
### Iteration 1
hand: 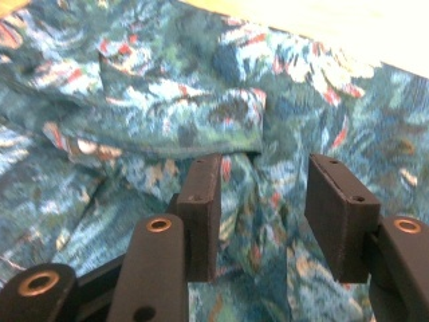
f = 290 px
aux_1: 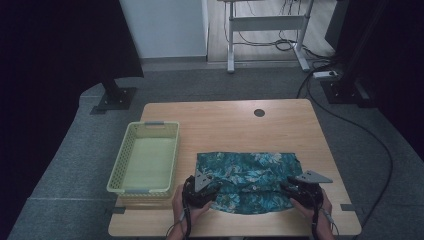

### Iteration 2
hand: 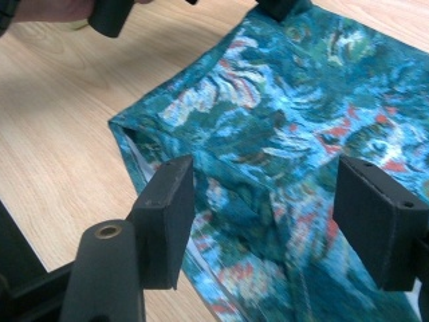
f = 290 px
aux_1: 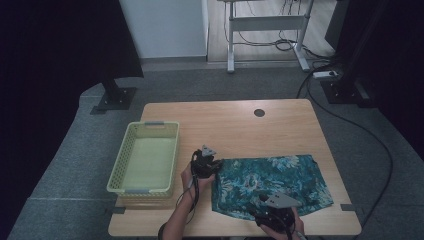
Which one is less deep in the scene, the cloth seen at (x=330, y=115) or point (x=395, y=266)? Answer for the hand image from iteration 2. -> point (x=395, y=266)
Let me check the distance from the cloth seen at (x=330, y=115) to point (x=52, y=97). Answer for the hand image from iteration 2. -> 21.0 cm
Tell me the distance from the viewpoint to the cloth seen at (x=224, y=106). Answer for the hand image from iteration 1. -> 17.3 cm
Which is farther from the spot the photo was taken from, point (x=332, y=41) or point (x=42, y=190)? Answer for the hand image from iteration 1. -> point (x=332, y=41)
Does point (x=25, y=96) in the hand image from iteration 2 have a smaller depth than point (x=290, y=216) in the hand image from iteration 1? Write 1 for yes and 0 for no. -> 0
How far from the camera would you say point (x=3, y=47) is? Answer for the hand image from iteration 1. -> 24.0 cm
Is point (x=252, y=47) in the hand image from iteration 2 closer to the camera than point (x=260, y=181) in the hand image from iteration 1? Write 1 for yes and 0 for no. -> 0
